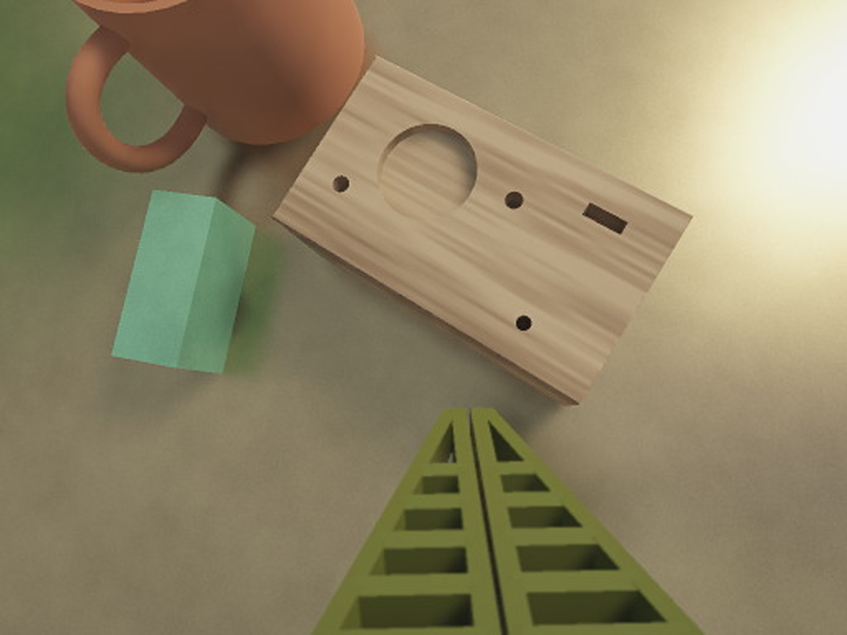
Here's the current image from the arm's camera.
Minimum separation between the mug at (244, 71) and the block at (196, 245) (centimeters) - 0.8 centimetres
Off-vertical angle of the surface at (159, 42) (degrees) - 0 degrees
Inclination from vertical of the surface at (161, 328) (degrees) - 90 degrees
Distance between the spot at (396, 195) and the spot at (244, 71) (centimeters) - 6.9 centimetres
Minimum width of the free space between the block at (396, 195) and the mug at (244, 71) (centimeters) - 2.9 centimetres
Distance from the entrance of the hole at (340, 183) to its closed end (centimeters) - 0.7 centimetres
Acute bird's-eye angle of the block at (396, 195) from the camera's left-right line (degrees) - 33 degrees
